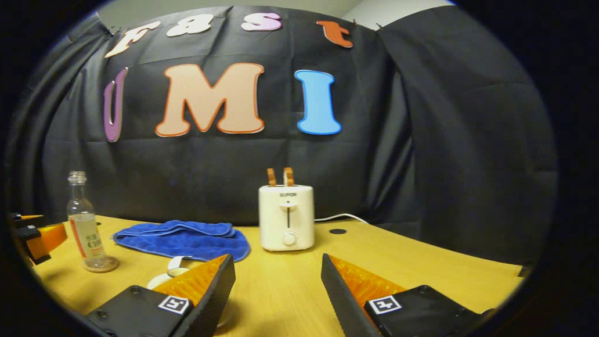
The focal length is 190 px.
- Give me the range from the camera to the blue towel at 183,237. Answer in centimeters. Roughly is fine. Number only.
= 37
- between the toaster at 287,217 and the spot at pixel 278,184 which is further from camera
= spot at pixel 278,184
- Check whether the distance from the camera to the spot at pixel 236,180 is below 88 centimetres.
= Yes.
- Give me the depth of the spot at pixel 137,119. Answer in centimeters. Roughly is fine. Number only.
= 46
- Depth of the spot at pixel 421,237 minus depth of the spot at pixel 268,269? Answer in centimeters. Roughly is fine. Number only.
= 30
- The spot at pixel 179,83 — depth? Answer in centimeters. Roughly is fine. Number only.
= 51
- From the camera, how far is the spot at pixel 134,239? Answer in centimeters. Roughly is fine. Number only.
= 28
